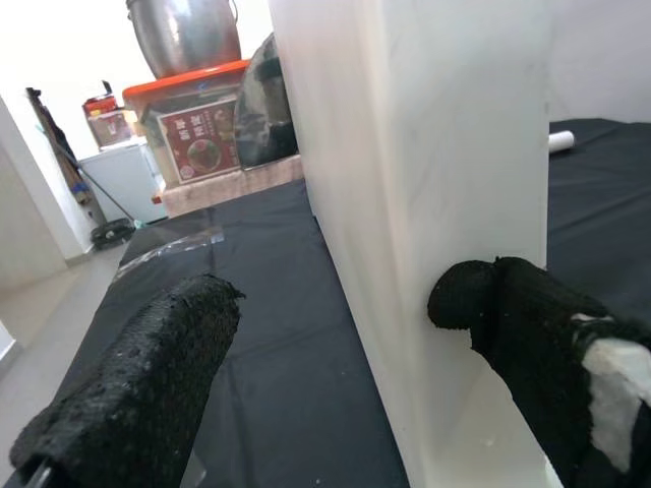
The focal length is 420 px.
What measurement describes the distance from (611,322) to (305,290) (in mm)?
340

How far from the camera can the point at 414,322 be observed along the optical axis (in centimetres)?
10.1

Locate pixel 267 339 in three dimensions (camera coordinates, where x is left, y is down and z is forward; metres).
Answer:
(0.049, 0.078, 0.333)

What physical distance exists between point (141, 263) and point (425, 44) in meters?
0.573

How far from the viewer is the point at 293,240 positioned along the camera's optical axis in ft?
1.718

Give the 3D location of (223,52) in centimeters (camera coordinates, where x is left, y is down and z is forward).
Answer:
(29.0, -52.4, 113.6)

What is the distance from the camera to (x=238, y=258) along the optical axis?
51.1cm

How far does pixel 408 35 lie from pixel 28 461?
9.0 cm

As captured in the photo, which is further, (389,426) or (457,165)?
(389,426)

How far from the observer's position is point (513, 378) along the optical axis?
83 mm

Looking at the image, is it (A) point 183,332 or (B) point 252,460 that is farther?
(B) point 252,460

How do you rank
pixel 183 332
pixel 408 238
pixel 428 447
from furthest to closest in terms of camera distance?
pixel 428 447
pixel 408 238
pixel 183 332

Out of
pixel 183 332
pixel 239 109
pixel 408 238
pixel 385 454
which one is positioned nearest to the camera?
pixel 183 332

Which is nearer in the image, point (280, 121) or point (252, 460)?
point (252, 460)

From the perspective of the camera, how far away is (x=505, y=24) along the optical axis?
81mm

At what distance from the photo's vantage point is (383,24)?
3.10 inches

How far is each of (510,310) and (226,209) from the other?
713 millimetres

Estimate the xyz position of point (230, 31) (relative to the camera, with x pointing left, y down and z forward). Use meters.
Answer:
(0.275, -0.594, 1.156)

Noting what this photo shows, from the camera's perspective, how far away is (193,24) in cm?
109.1

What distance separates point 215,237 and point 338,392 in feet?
1.322

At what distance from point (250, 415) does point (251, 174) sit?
94.4cm

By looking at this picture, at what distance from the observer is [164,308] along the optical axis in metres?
0.075

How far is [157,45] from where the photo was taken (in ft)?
3.600
